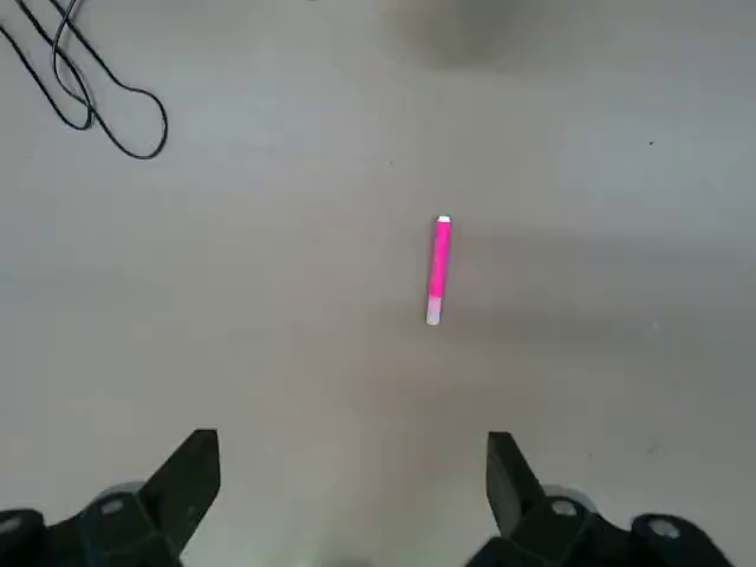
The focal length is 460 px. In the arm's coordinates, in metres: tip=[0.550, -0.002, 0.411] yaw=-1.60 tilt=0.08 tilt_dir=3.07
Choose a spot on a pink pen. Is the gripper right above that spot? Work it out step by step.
Pink pen: at (438, 269)
Spot straight below the gripper: (380, 262)
Gap right in the image ≈ 0.070 m
Gap up in the image ≈ -0.008 m
Image right, in the arm's axes = (cos(yaw), sin(yaw)) = (cos(-1.60), sin(-1.60)) = (-0.029, -1.000)
Image up, in the arm's axes = (-sin(yaw), cos(yaw)) = (1.000, -0.029)
Move = gap right * image right + gap up * image up = 0.070 * (-0.029, -1.000) + (-0.008) * (1.000, -0.029) = (-0.010, -0.070) m
New position = tip + move = (0.550, -0.002) + (-0.010, -0.070) = (0.540, -0.072) m
Length of the move = sqrt((-0.010)^2 + (-0.070)^2) = 0.071 m
Lined up (within 0.02 m)? 0.071 >= 0.02, so no
